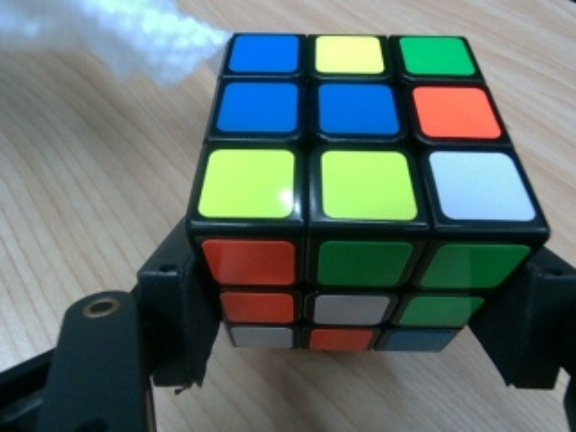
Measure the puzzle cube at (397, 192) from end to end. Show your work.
Actual span ≈ 4.8 cm
Endpoints: (193, 192), (531, 192)
Span in pixels = 531 - 193 = 338 px
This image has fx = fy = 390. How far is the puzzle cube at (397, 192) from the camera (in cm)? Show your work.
Depth = focal length × actual span / span in pixels = 390 × 4.8 / 338 = 5.5 cm
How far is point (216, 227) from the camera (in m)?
0.053
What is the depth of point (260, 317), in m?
0.077
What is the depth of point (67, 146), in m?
0.172
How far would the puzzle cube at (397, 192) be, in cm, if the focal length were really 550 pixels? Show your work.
Depth = focal length × actual span / span in pixels = 550 × 4.8 / 338 = 7.8 cm
